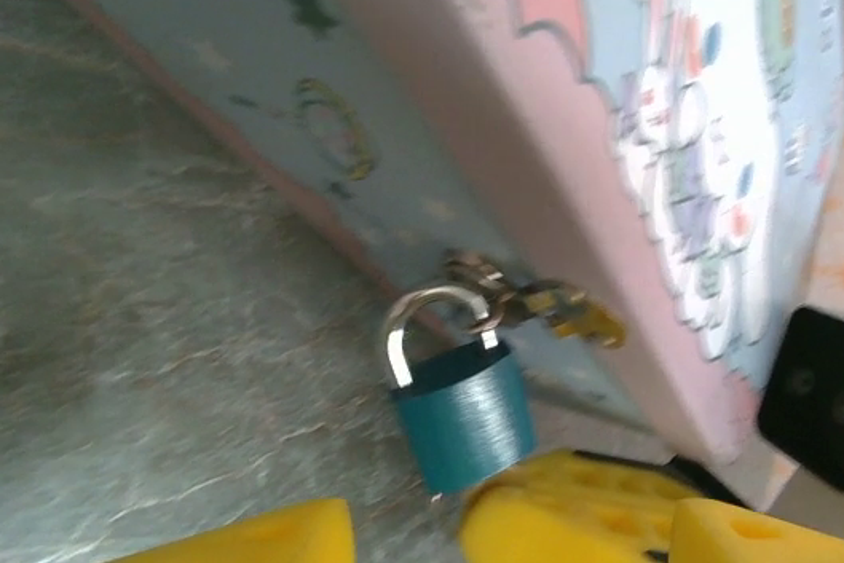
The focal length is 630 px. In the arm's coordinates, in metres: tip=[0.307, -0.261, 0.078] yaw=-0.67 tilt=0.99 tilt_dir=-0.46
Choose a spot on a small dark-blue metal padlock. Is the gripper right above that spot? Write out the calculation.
Small dark-blue metal padlock: pixel (466, 426)
Spot straight below the gripper: (249, 419)
Error right in the image ≈ 0.016 m
Error up in the image ≈ 0.004 m
Image right, in the arm's axes = (cos(yaw), sin(yaw)) = (cos(-0.67), sin(-0.67)) = (0.784, -0.621)
Image up, in the arm's axes = (-sin(yaw), cos(yaw)) = (0.621, 0.784)
Move = error right * image right + error up * image up = 0.016 * (0.784, -0.621) + 0.004 * (0.621, 0.784) = (0.015, -0.007) m
Target = tip + move = (0.307, -0.261) + (0.015, -0.007) = (0.322, -0.268) m
Length of the move = sqrt(0.015^2 + (-0.007)^2) = 0.017 m
Lined up (within 0.02 m)? 0.017 < 0.02, so yes
